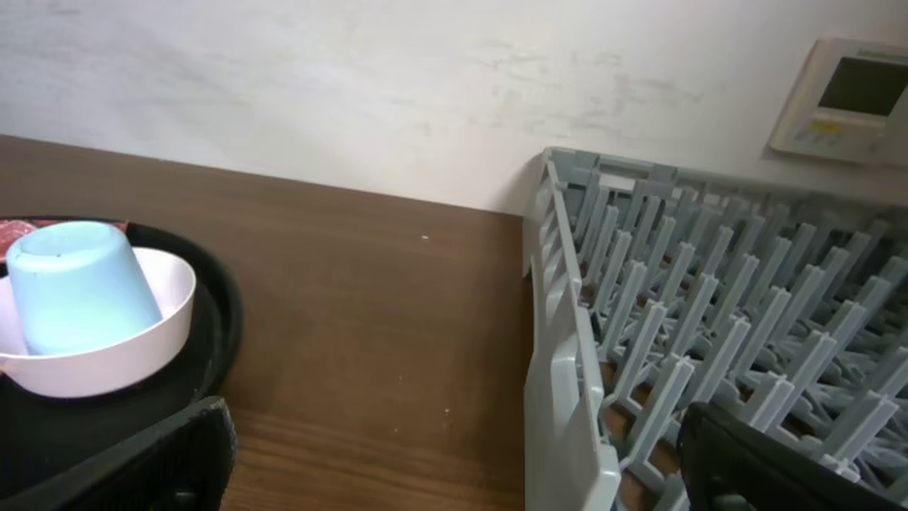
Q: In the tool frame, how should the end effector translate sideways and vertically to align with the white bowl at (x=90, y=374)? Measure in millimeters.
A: left 208, down 101
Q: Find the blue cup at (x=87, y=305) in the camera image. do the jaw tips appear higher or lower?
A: lower
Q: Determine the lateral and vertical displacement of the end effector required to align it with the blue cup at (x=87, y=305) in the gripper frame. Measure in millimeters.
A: left 207, down 63
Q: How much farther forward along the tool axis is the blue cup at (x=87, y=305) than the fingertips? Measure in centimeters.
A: 15.0
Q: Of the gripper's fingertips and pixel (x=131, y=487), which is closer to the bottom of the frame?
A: pixel (x=131, y=487)
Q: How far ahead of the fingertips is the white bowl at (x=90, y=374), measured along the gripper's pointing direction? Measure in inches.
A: 5.4
